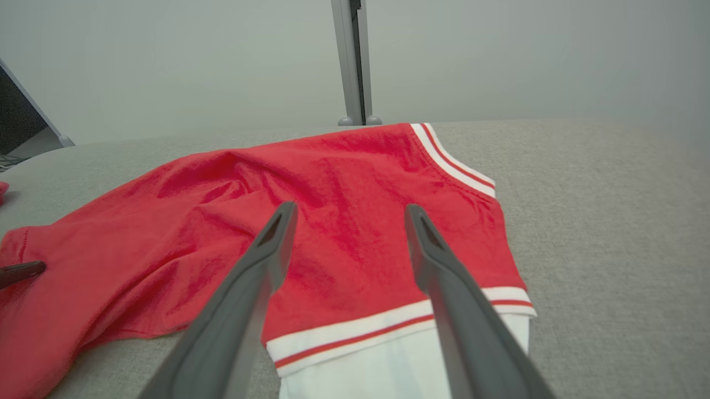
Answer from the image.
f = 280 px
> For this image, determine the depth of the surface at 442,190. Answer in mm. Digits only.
212
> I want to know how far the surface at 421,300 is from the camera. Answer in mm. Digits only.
166
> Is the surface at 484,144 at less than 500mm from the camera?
yes
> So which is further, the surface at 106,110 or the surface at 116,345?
surface at 106,110
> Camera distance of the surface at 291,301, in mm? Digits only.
170
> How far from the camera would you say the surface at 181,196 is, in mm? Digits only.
257
